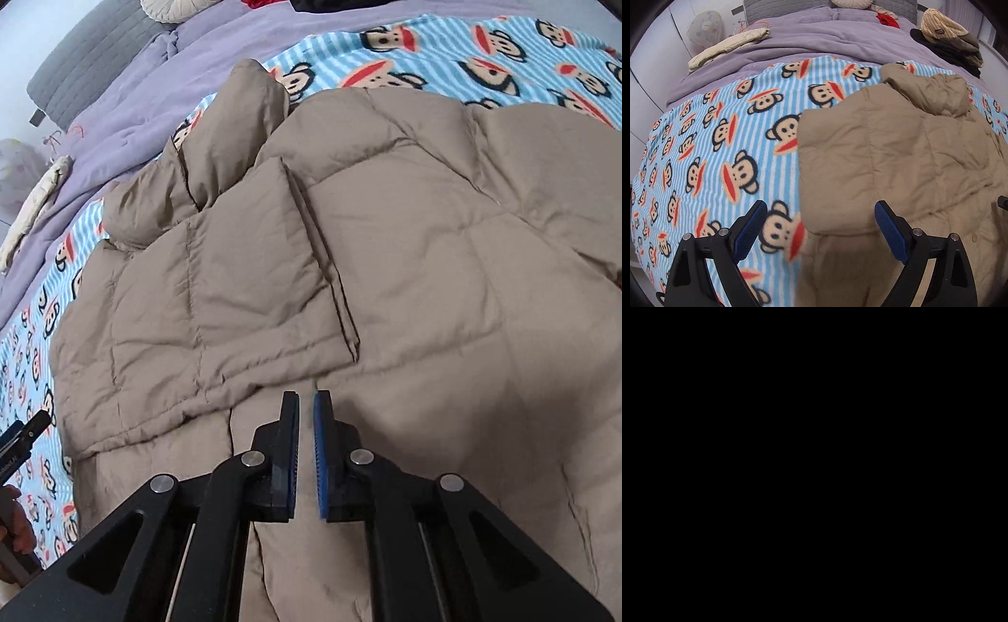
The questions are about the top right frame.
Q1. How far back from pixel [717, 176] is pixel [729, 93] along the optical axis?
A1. It's 10.3 cm deeper.

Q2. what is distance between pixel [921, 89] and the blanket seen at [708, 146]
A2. The distance is about 42.4 cm.

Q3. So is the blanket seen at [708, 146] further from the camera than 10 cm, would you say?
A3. yes

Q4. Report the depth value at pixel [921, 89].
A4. It's 18.8 cm away.

